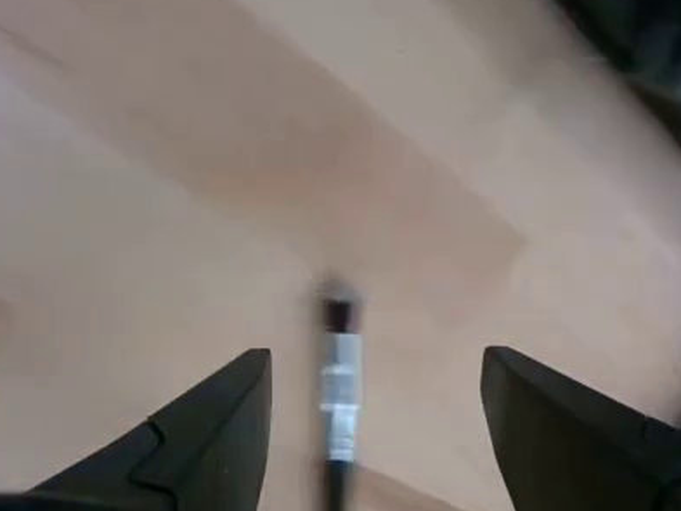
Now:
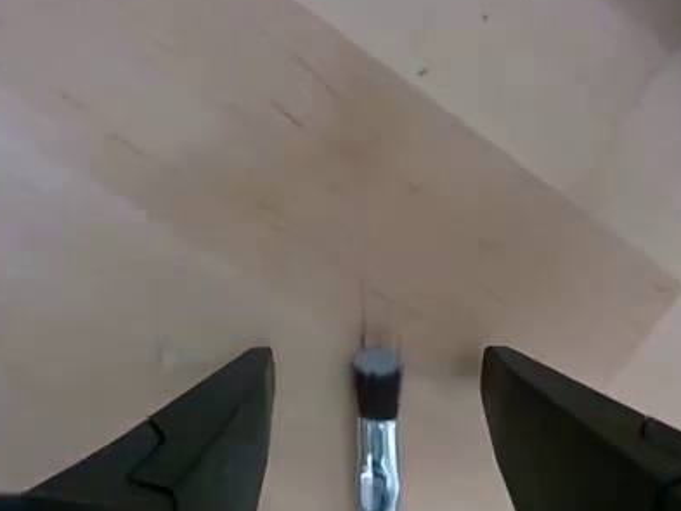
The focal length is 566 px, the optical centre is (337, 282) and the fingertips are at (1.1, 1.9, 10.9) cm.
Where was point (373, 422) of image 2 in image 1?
[341, 335]
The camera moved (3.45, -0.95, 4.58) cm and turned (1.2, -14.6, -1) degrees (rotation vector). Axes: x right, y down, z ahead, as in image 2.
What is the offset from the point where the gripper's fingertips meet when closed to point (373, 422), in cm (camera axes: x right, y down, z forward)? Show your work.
Match in image 1: (341, 335)
Lens distortion: small
Without the rotation = (341, 335) rotated by (-1.2, 14.6, 1) degrees = (488, 350)
Disparity in x = 488 − 373 = 115 px
Pixels from centre = 488 − 337 = 151 px
Depth = (focal length × move right − pixels from centre × move ahead) / disparity = (566 × 3.45 − 151 × 4.58) / 115 = (1952.7 − 691.58) / 115 = 1261.12 / 115 = 11.0 cm
Right of the camera = (x − centre x) × depth / focal length = (373 − 337) × 11.0 / 566 = 0.7 cm
Down from the camera = (y − centre y) × depth / focal length = (422 − 282) × 11.0 / 566 = 2.7 cm
Offset = (right, down, depth) − fingertips = (0.7, 2.7, 11.0) − (1.1, 1.9, 10.9) = (-0.4, 0.8, 0.1) cm
Would the fingertips close on that exact spot? yes
